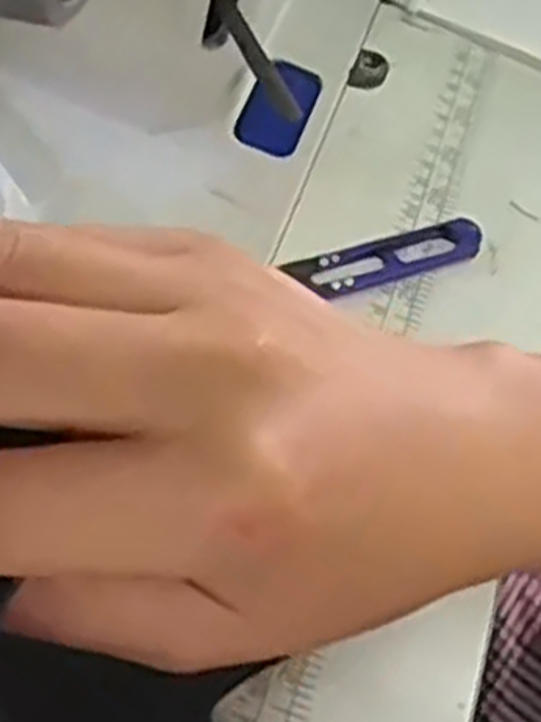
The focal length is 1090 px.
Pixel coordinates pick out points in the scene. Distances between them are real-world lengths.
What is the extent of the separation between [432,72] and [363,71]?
0.106ft

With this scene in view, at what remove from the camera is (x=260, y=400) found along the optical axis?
17.5cm

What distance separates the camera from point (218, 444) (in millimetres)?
171

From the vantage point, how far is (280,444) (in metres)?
0.174

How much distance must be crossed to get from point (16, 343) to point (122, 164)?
0.953 feet

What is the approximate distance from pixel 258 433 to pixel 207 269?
0.035m

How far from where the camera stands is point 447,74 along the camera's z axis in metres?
0.492

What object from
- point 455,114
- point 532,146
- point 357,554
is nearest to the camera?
point 357,554

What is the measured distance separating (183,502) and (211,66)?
0.287 metres

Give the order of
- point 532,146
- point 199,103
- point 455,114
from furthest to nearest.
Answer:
1. point 532,146
2. point 455,114
3. point 199,103

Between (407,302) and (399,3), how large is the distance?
0.551 ft

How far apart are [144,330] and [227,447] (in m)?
0.023

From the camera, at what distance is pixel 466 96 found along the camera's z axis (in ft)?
1.600

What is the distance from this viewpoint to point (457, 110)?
48.1 centimetres

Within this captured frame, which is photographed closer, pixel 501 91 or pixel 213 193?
pixel 213 193

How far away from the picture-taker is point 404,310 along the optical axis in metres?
0.432

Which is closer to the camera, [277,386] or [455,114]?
[277,386]

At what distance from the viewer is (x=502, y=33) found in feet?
1.629

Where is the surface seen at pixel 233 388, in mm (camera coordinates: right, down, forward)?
(-6, 4, 174)

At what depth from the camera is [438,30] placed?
0.506 m

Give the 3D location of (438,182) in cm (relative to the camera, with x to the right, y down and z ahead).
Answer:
(7.2, -7.7, 46.2)

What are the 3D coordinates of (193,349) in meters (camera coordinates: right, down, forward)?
(-0.012, -0.002, 0.175)
